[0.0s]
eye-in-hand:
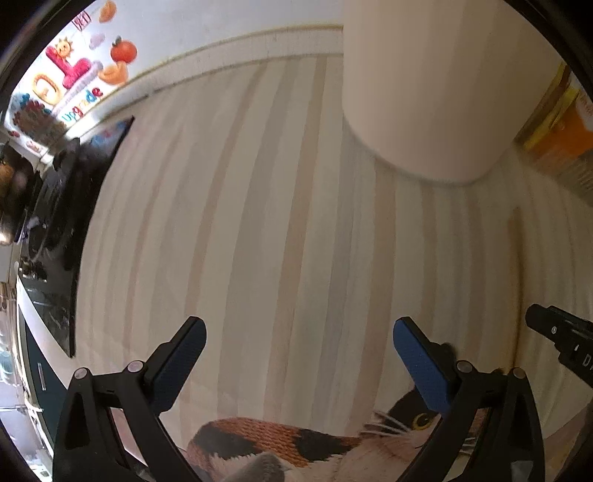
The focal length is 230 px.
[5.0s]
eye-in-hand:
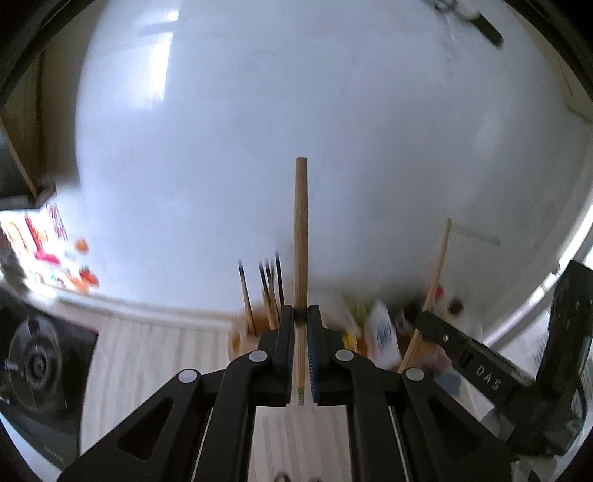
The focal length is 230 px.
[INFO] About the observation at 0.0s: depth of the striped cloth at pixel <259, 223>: 186 mm
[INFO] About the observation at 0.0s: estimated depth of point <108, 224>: 219 mm
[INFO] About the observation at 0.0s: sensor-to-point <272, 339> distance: 163 mm
